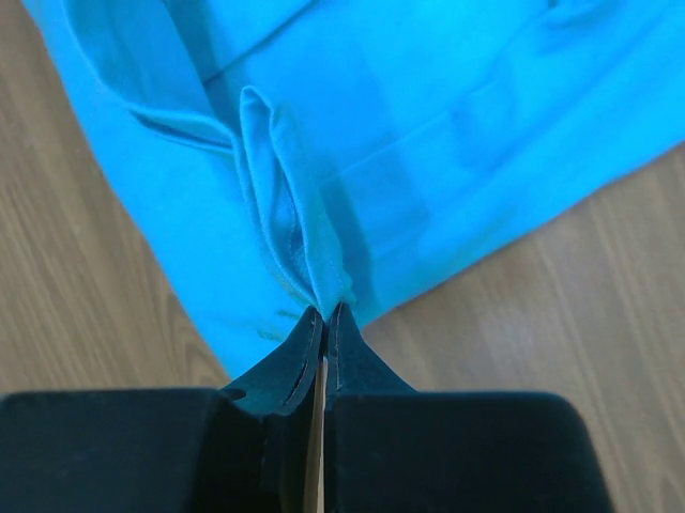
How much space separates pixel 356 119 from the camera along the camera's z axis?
20.3 centimetres

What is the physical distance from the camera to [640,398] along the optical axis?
19.9cm

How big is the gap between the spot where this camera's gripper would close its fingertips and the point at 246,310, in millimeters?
78

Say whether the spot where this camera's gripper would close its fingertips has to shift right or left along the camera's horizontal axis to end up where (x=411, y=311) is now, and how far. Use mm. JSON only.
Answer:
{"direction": "right", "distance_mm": 39}

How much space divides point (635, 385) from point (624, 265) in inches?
2.29

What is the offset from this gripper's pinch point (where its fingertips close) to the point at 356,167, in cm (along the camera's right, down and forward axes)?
(1.1, -6.4, 5.7)

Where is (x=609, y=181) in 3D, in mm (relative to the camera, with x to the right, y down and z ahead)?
(116, -34, 183)

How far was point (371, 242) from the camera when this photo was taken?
20.8 cm

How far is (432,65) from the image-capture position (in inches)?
7.59

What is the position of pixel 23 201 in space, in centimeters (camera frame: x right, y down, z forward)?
(-19.5, -3.5, 25.3)

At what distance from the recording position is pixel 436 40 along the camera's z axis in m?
0.191

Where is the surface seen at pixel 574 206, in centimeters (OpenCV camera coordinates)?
(10.5, -2.4, 19.3)

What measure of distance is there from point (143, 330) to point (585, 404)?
24.3 centimetres

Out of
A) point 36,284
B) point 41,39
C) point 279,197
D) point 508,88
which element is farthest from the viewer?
point 36,284

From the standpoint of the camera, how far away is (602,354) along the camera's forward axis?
20.0 cm

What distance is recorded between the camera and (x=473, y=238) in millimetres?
197

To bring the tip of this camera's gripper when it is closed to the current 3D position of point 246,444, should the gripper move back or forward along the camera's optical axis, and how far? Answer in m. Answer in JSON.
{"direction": "back", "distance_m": 0.106}

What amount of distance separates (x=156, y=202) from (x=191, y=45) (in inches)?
3.19

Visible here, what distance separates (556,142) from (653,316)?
3.66 inches

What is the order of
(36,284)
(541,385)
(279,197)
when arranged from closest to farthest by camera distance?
(279,197), (541,385), (36,284)

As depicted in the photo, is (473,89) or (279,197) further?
(473,89)

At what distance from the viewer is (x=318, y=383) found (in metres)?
0.084

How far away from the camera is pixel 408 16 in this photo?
0.632ft

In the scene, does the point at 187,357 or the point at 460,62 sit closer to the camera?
the point at 460,62

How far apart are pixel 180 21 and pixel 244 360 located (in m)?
0.174

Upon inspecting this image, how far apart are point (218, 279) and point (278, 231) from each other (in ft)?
0.282
